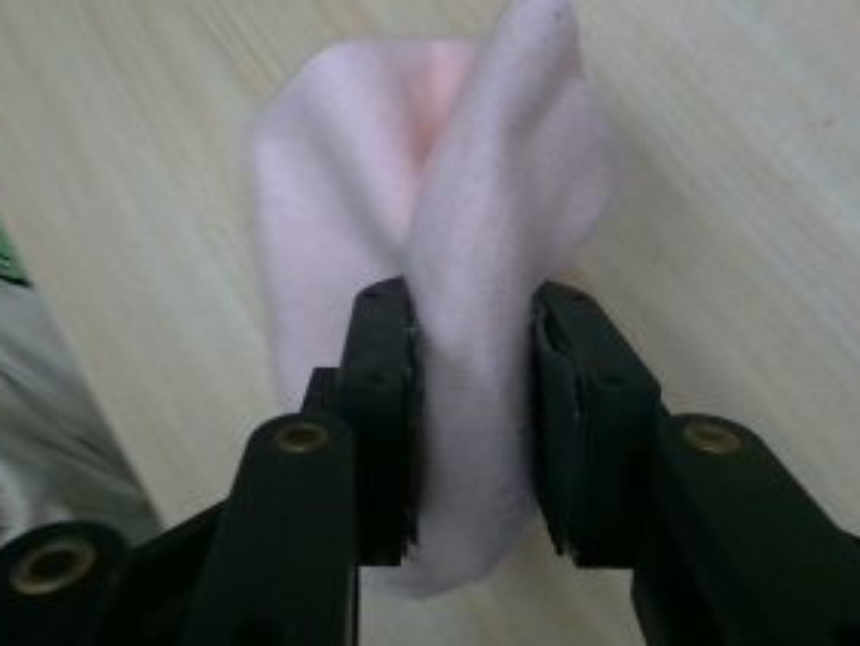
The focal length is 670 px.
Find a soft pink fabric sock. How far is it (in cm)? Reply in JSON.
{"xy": [439, 234], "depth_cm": 8.9}
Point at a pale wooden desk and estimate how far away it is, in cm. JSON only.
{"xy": [833, 157], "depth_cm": 12.8}
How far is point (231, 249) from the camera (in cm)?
15.4
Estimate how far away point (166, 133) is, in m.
0.16
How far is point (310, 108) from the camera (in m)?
0.11
